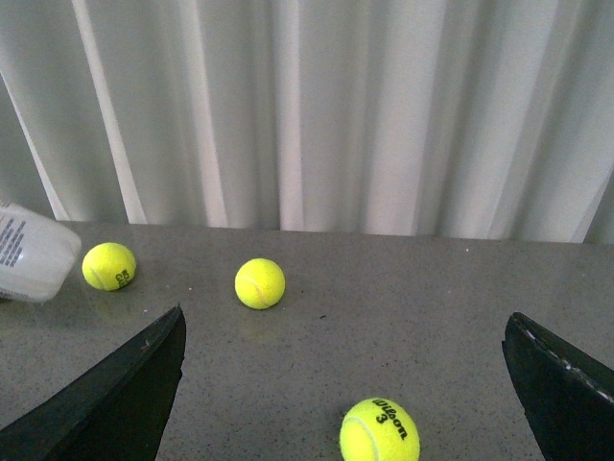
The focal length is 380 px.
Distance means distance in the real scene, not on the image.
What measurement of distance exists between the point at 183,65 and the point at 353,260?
0.412 m

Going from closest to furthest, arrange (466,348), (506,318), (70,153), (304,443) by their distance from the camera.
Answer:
(304,443) → (466,348) → (506,318) → (70,153)

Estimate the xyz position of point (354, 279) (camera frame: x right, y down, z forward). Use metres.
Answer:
(0.072, 0.069, 0.589)

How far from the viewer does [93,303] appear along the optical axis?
1.765 ft

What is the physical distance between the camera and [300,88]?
0.572 meters

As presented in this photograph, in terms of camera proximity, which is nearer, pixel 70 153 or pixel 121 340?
pixel 121 340

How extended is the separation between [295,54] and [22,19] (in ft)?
1.345

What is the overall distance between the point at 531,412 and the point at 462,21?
603mm

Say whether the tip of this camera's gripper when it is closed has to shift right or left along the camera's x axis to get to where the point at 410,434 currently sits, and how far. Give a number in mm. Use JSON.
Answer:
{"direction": "right", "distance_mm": 76}

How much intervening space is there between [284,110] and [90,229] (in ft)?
1.424

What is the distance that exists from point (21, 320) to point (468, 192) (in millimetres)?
715

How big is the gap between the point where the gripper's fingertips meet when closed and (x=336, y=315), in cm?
42.7

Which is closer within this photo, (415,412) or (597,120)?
(415,412)

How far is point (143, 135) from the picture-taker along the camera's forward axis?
0.649 meters

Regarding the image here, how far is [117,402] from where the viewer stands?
70 millimetres

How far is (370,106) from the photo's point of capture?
0.621 m

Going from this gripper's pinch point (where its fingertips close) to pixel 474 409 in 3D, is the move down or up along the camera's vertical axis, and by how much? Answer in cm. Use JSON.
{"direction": "down", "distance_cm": 15.9}

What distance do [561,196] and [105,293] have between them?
0.767 metres

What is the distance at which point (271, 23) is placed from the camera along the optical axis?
55.4 cm

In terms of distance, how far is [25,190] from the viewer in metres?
0.746

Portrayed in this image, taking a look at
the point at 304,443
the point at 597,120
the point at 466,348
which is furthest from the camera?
the point at 597,120

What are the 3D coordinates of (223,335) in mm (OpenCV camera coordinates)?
(-107, 127, 484)

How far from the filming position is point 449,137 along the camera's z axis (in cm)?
64.8

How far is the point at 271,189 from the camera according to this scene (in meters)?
0.709

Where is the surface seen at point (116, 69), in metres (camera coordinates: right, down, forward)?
(-0.292, -0.253, 0.579)

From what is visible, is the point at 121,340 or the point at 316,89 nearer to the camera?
the point at 121,340

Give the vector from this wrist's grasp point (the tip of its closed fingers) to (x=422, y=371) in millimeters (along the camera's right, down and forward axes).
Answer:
(124, 134, 337)
